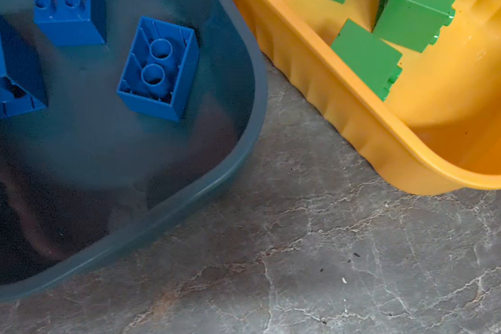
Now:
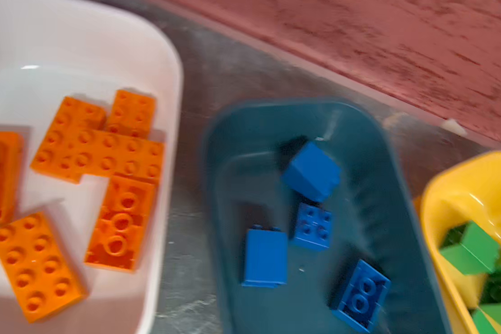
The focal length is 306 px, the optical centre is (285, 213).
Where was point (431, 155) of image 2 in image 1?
out of view
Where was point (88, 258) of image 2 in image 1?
out of view
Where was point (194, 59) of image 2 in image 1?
out of view
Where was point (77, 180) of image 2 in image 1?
out of view
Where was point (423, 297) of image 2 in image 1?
[212, 8]
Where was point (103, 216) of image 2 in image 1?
out of view
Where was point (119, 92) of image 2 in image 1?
out of view
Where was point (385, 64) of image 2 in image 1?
out of view
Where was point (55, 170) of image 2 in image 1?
out of view
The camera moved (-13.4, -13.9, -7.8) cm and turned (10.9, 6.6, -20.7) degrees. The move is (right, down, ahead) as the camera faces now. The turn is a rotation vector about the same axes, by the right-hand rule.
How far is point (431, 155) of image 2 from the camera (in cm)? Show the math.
Same point in image 1: out of view, so can't triangulate
Depth ≈ 36.2 cm
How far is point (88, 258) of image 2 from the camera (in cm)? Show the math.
Same point in image 1: out of view, so can't triangulate
Depth ≈ 21.2 cm
